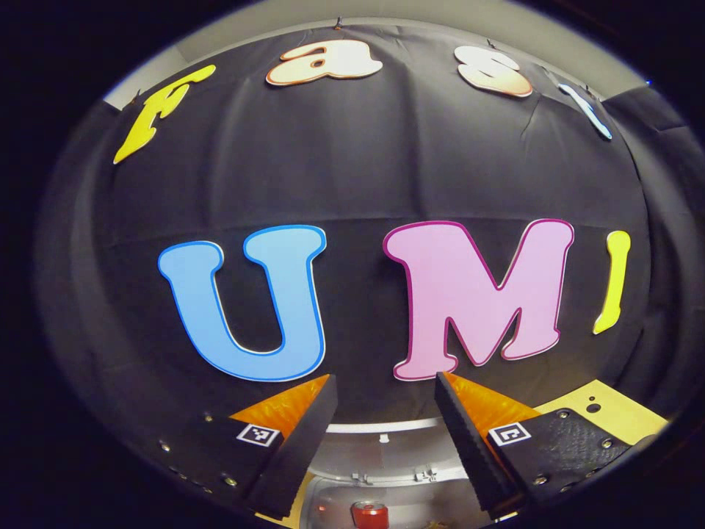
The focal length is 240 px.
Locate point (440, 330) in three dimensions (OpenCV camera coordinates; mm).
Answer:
(141, 123, 346)

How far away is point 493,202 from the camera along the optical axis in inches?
12.69

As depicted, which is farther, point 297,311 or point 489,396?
point 297,311

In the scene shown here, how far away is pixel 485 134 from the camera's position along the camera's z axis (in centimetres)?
31.5

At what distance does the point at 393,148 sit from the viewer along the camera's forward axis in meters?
0.34

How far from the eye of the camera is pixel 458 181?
12.91 inches

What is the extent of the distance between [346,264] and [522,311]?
0.32 m

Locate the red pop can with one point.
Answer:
[370,513]

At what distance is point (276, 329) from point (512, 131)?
1.981 ft

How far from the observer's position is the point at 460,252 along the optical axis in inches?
13.05

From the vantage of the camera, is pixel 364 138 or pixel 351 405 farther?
pixel 351 405

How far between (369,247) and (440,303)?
14.8 centimetres

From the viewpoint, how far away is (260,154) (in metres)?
0.34

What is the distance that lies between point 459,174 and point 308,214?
0.25 metres

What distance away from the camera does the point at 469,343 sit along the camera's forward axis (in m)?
0.34

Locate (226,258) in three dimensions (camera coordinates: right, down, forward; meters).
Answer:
(-0.213, -0.013, 0.355)

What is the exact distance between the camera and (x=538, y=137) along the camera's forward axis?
0.978 ft
